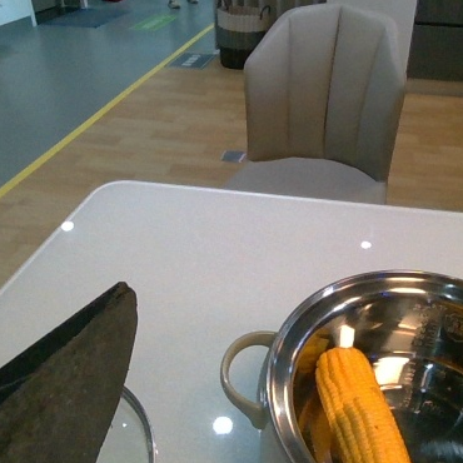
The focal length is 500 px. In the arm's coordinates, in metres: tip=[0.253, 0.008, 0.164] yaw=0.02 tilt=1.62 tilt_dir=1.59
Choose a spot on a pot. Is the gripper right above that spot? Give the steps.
Pot: pixel (270, 392)
Going straight down, the gripper lands: below the picture
Error right in the picture: about -0.019 m
Error up in the picture: about 0.166 m
Picture right, in the arm's axes = (cos(yaw), sin(yaw)) = (cos(0.02), sin(0.02)) = (1.000, 0.020)
Picture up, in the arm's axes = (-sin(yaw), cos(yaw)) = (-0.020, 1.000)
Move = error right * picture right + error up * picture up = -0.019 * (1.000, 0.020) + 0.166 * (-0.020, 1.000) = (-0.022, 0.166) m
Goal = tip + move = (0.253, 0.008) + (-0.022, 0.166) = (0.231, 0.174) m
Distance to move = sqrt((-0.022)^2 + 0.166^2) = 0.167 m
Lined up (within 0.02 m)? 0.167 >= 0.02, so no
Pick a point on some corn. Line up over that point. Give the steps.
Corn: pixel (364, 423)
Going straight down, the gripper lands: below the picture
Error right in the picture: about 0.049 m
Error up in the picture: about 0.163 m
Picture right, in the arm's axes = (cos(yaw), sin(yaw)) = (cos(0.02), sin(0.02)) = (1.000, 0.020)
Picture up, in the arm's axes = (-sin(yaw), cos(yaw)) = (-0.020, 1.000)
Move = error right * picture right + error up * picture up = 0.049 * (1.000, 0.020) + 0.163 * (-0.020, 1.000) = (0.046, 0.164) m
Goal = tip + move = (0.253, 0.008) + (0.046, 0.164) = (0.299, 0.172) m
Distance to move = sqrt(0.046^2 + 0.164^2) = 0.170 m
Lined up before moving (within 0.02 m)? 0.170 >= 0.02, so no
